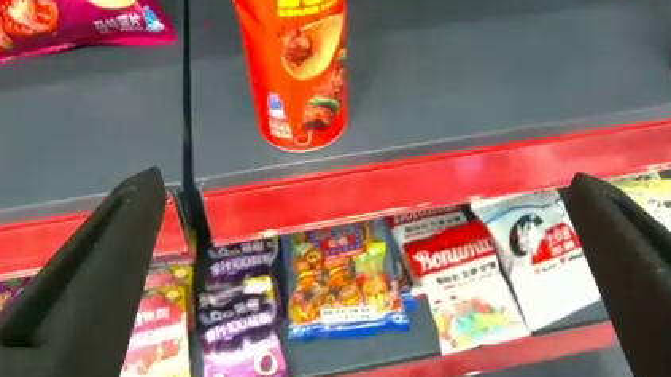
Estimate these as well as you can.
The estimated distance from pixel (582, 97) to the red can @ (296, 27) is 219 millimetres.
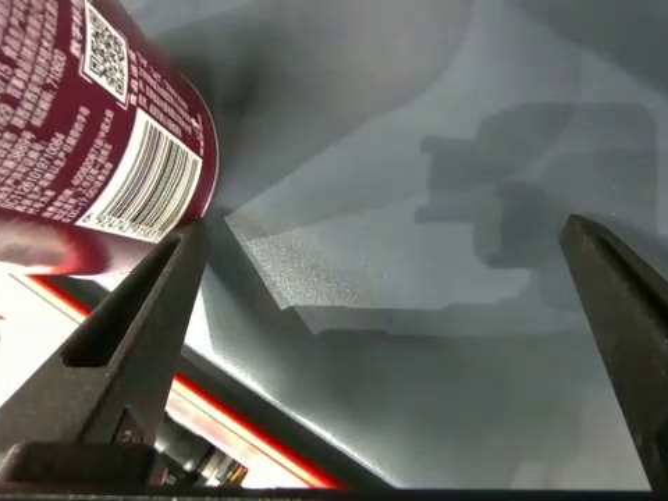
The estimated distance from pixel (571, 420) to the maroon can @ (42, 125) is 136 millimetres.
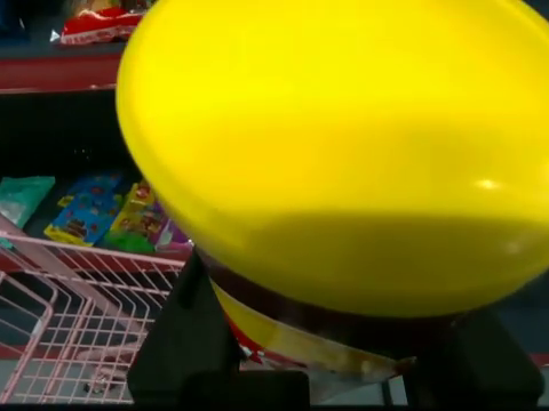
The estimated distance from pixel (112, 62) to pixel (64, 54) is 71 millimetres.
